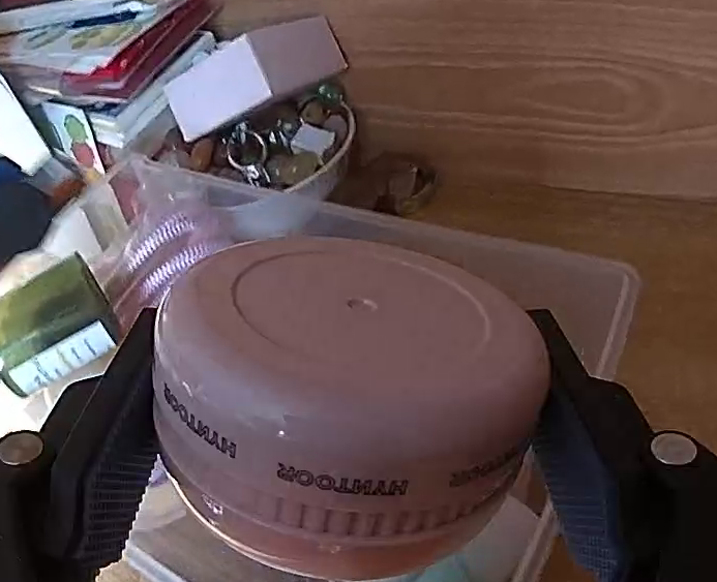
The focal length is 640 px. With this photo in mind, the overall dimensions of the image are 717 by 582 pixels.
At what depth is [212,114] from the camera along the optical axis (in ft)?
1.045

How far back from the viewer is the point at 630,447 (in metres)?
0.082

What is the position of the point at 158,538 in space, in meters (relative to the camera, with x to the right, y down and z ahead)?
(-0.083, 0.109, 0.251)

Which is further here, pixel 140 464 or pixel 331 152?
pixel 331 152

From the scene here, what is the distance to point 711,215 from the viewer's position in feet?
1.022

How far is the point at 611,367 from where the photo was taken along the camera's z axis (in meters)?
0.186

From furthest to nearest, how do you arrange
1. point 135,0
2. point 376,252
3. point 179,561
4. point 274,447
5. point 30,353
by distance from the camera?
point 135,0, point 179,561, point 30,353, point 376,252, point 274,447

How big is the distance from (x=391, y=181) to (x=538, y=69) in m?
0.108

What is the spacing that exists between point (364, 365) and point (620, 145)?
0.937ft

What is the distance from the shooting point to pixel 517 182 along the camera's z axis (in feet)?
1.190

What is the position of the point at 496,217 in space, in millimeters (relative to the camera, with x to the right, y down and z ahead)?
(77, -40, 351)

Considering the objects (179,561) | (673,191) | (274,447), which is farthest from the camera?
(673,191)

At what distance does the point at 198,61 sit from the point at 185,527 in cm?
24.6

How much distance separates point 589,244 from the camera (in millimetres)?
321

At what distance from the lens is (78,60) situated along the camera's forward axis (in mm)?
282

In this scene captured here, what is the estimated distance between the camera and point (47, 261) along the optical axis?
0.285m

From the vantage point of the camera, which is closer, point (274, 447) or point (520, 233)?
point (274, 447)

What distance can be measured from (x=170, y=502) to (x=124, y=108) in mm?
202

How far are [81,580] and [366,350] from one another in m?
0.050

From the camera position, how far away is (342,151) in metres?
0.329

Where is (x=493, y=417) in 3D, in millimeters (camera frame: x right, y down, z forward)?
(18, 17, 84)

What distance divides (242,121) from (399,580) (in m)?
0.241

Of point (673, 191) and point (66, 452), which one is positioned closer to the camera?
point (66, 452)
